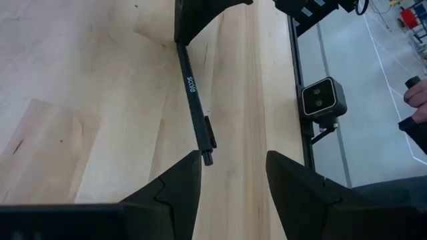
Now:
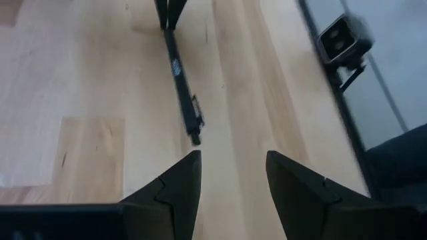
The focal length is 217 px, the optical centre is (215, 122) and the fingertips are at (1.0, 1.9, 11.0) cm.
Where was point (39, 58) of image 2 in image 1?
[25, 29]
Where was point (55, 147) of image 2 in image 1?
[12, 131]
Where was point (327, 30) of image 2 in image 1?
[311, 86]
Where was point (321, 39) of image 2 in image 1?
[303, 92]
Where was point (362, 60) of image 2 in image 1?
[335, 121]
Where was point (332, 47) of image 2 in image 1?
[312, 103]
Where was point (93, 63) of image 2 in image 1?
[85, 53]
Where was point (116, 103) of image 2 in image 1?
[97, 100]
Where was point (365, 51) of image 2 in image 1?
[338, 115]
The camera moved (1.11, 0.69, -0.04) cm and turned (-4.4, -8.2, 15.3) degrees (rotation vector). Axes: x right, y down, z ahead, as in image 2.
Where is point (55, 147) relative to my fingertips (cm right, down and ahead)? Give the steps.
Same point in image 1: (12, 131)
Lens distortion: small
Without the rotation = (12, 131) rotated by (4.4, 8.2, -15.3) degrees = (71, 158)
Shift in x = 71 - 55 = 16 px
Pixels from centre = 71 - 215 = -144 px
Depth = (focal length * move right - pixels from centre * move ahead) / shift = (217 * 1.11 - (-144) * (-0.04)) / 16 = (240.87 - 5.76) / 16 = 235.11 / 16 = 14.7 cm
Right of the camera ≈ -11.0 cm
Down from the camera ≈ 1.7 cm
From the fingertips = (right, down, depth) - fingertips = (-11.0, 1.7, 14.7) - (1.0, 1.9, 11.0) = (-12.0, -0.2, 3.7) cm
Between the fingers? no
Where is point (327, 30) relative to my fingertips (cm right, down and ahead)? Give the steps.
Same point in image 1: (311, 86)
Lens distortion: small, but the shift is too small to rely on once the turn is undone
Depth ≈ 26.5 cm
Right of the camera ≈ 13.9 cm
Down from the camera ≈ -11.4 cm
From the fingertips = (right, down, depth) - fingertips = (13.9, -11.4, 26.5) - (1.0, 1.9, 11.0) = (12.9, -13.3, 15.5) cm
Between the fingers? no
